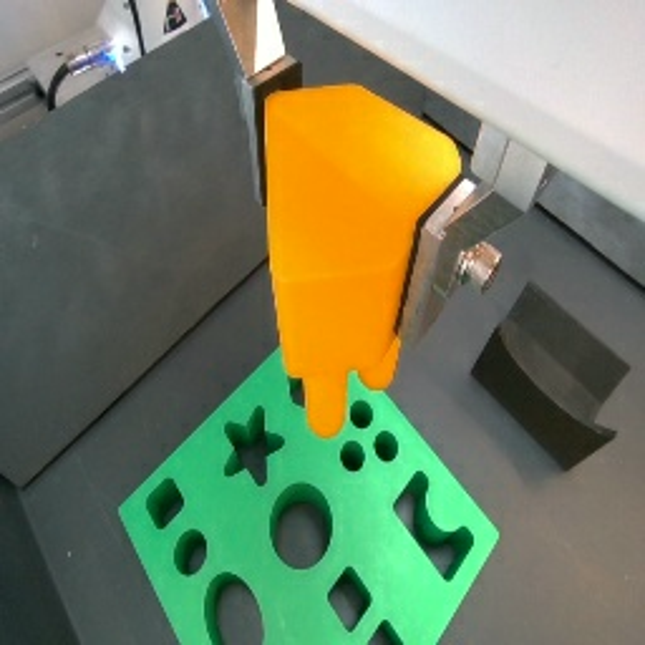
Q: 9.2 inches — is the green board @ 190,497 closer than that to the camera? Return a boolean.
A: false
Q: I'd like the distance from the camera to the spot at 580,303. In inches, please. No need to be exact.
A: 19 inches
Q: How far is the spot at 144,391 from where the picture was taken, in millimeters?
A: 432 millimeters
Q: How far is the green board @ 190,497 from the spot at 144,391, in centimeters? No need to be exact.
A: 13 centimeters
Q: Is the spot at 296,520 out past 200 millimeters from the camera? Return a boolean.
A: true
